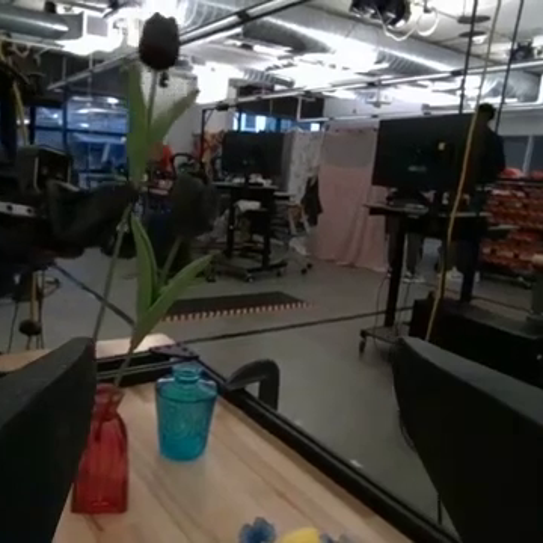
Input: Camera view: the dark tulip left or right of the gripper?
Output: Left.
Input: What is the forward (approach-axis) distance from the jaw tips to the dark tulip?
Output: Around 36.1cm.
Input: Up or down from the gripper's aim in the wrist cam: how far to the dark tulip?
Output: Up: 9.3cm.
